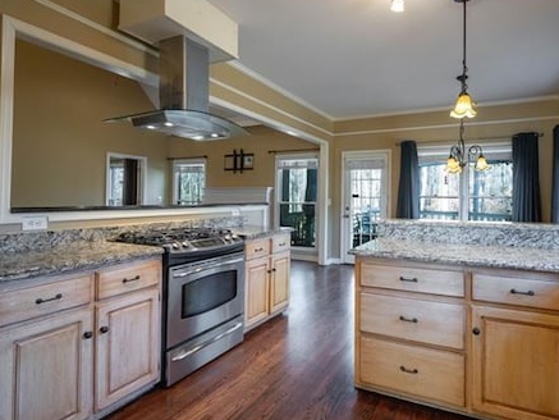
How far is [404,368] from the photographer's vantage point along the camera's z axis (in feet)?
6.42

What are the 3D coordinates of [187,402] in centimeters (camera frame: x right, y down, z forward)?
(-53, 116, 218)

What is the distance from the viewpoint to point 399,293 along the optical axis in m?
1.95

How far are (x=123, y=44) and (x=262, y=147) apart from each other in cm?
408

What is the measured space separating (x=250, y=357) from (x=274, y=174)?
14.0 feet

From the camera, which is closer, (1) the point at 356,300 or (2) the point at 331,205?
(1) the point at 356,300

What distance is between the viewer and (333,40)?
306 cm

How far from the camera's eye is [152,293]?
2247 millimetres

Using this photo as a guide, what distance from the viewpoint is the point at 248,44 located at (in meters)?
3.25

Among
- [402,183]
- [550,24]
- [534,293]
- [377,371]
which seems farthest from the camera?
[402,183]

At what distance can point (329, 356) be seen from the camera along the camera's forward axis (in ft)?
8.64

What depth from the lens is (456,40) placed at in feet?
9.42

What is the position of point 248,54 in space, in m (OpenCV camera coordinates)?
(-0.29, -1.62, 3.48)

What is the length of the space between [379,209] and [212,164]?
3.49m

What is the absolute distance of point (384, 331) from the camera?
79.3 inches

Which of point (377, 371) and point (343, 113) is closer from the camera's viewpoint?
point (377, 371)

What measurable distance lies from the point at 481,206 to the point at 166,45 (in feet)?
15.9

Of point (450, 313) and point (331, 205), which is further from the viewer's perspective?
point (331, 205)

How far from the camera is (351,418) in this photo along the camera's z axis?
192 cm

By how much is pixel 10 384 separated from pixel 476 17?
3.71m

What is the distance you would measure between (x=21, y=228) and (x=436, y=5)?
316 centimetres

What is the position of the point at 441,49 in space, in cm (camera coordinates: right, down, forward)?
(163, -161, 307)

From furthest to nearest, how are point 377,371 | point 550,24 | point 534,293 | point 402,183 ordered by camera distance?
point 402,183 → point 550,24 → point 377,371 → point 534,293
